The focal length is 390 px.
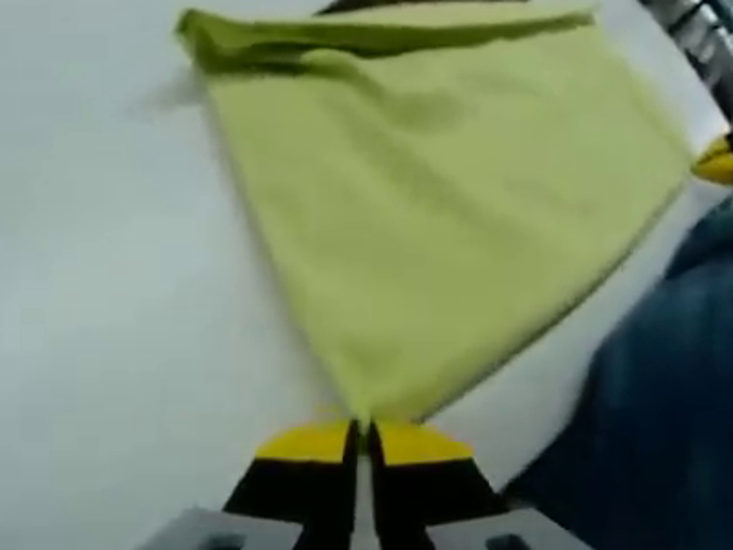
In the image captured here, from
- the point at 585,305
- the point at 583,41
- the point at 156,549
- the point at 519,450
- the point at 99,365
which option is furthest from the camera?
the point at 583,41

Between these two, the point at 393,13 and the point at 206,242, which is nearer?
the point at 206,242

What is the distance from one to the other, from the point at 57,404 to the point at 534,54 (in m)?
0.316

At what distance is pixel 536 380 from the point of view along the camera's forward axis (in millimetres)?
160

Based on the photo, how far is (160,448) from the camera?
112 millimetres

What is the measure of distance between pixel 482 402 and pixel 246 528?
11.5 cm

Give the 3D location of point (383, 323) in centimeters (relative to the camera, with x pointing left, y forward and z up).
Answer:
(-0.6, 13.3, -1.7)

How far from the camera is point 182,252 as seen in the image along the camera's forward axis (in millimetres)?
133

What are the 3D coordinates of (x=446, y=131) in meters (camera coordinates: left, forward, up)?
(-0.037, 0.168, 0.066)

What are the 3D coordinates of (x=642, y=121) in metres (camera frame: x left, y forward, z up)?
(-0.227, 0.241, 0.121)

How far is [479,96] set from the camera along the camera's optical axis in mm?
180

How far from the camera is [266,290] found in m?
0.138

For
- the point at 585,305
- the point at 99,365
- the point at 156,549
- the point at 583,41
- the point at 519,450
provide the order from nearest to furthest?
the point at 156,549 < the point at 99,365 < the point at 519,450 < the point at 585,305 < the point at 583,41

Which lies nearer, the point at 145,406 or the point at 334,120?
the point at 145,406

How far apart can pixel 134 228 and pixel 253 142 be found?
0.058 m

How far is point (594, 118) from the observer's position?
21.4 centimetres

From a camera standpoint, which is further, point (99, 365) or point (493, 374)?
point (493, 374)

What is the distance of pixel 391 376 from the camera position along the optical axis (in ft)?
0.420

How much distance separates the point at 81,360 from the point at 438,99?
0.614 feet

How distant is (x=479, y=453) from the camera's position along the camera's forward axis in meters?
0.144

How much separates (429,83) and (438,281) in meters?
0.097

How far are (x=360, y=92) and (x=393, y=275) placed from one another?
8.3cm

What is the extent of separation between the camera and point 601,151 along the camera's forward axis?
20.6cm
